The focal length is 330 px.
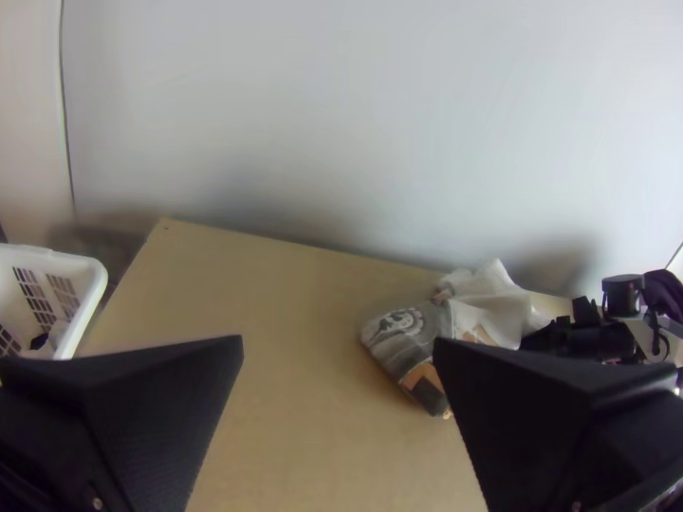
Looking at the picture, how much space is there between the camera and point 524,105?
49.6 cm

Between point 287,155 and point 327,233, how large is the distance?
0.193 m

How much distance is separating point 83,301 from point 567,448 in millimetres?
513

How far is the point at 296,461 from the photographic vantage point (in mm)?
304

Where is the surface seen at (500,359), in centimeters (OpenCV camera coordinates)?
(3.8, 2.5, 6.9)

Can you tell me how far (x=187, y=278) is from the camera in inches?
18.16

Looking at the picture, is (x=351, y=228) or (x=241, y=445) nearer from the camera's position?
(x=241, y=445)

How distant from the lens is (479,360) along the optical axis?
0.255ft

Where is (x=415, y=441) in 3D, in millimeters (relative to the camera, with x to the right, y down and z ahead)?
(93, 227, 349)

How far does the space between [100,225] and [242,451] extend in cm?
70.9

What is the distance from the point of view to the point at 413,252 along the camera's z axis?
28.62 inches

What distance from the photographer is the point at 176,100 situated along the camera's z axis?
19.67 inches

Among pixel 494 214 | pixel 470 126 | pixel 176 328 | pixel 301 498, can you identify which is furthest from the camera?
pixel 494 214

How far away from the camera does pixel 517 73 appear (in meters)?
0.457

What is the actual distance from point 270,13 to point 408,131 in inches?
12.44

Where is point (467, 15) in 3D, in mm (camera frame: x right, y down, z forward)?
(206, -394, 399)

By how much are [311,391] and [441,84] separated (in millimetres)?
516

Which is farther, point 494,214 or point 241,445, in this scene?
point 494,214

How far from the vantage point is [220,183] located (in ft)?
2.027

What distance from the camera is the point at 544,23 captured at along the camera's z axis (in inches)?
15.03

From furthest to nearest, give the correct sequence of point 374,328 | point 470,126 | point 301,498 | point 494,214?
point 494,214 > point 470,126 > point 374,328 > point 301,498

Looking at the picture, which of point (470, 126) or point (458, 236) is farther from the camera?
point (458, 236)

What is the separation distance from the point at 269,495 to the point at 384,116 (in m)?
0.578
